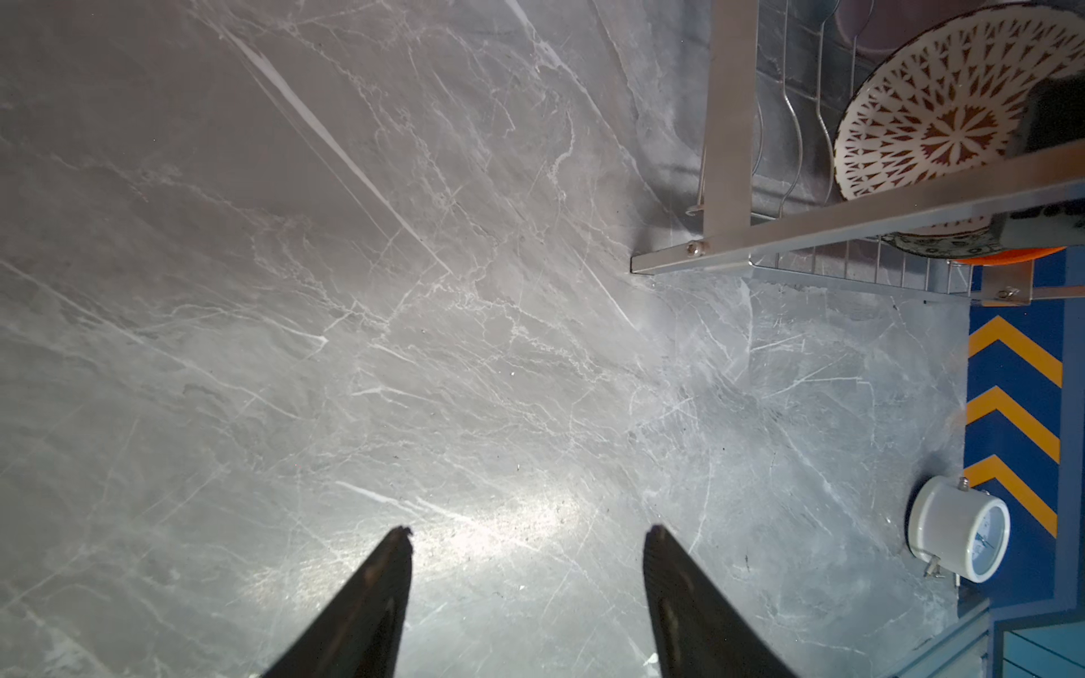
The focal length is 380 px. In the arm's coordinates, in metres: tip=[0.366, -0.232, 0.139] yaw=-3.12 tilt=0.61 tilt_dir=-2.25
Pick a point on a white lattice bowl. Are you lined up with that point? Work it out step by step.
White lattice bowl: at (936, 109)
Going straight down, the gripper lands at: (439, 430)
Offset right in the picture ≈ 0.317 m
Offset up in the picture ≈ 0.188 m
Picture right, in the arm's axes = (cos(yaw), sin(yaw)) = (cos(-3.12), sin(-3.12)) = (-1.000, -0.022)
Picture up, in the arm's axes = (-sin(yaw), cos(yaw)) = (0.022, -1.000)
Move = offset right * picture right + offset up * picture up = 0.317 * (-1.000, -0.022) + 0.188 * (0.022, -1.000) = (-0.313, -0.195) m
New position = tip + move = (0.366, -0.232) + (-0.313, -0.195) = (0.053, -0.427) m
Distance to move = sqrt((-0.313)^2 + (-0.195)^2) = 0.369 m
Lined up (within 0.02 m)? 0.369 >= 0.02, so no
